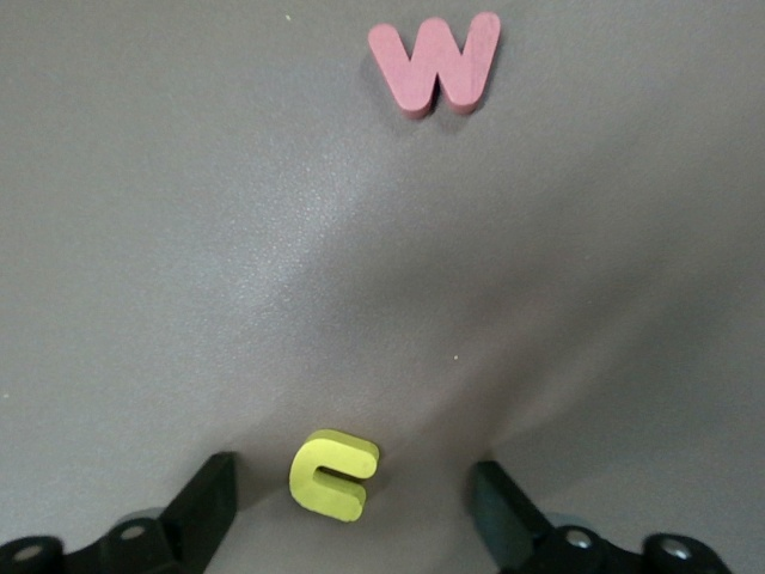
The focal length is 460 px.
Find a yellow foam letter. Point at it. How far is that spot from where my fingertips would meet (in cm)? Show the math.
Where the fingertips would meet: at (357, 467), depth ≈ 16.4 cm
Yellow foam letter: at (323, 493), depth ≈ 14.0 cm
Ahead = object depth − fingertip depth = 14.0 − 16.4 = -2.4 cm
Right of the fingertips ≈ -0.9 cm
Down from the fingertips ≈ -0.1 cm
Distance = √(ahead² + right² + down²) = √((-2.4)² + (-0.9)² + (-0.1)²) = 2.6 cm
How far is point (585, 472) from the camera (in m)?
0.140
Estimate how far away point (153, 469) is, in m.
0.150
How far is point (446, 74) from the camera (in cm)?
12.7
